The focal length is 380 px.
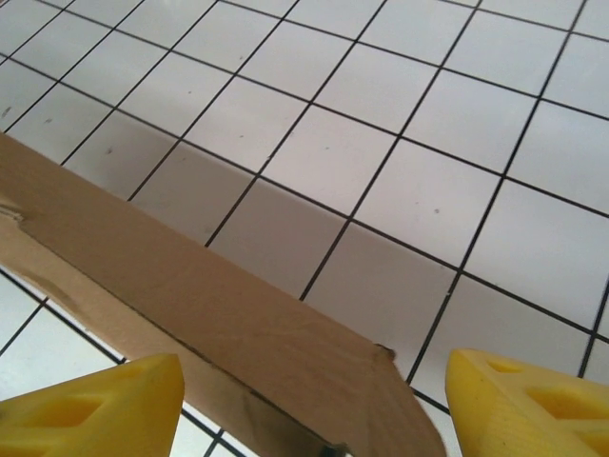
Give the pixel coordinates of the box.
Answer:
[210, 305]

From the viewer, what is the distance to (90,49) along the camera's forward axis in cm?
47.3

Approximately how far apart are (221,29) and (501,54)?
0.322m

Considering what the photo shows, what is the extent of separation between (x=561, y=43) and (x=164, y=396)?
0.483 m

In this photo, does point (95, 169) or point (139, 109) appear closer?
point (95, 169)

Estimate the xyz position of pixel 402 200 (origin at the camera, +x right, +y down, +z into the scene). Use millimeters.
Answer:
(86, -28, 332)

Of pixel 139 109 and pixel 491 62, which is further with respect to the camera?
pixel 139 109

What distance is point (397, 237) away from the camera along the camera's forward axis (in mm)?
318

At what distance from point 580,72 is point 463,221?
0.681 ft

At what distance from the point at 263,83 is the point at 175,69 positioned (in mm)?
111

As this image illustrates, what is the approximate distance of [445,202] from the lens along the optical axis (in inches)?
12.85

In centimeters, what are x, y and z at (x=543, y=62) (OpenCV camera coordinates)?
(24.3, -17.3, 37.7)

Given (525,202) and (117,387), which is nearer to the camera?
(117,387)

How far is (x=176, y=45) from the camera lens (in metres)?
0.455

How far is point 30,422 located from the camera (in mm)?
64

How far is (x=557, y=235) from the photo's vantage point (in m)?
0.303

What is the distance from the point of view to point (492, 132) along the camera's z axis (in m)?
0.350

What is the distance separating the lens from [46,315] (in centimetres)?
32.4
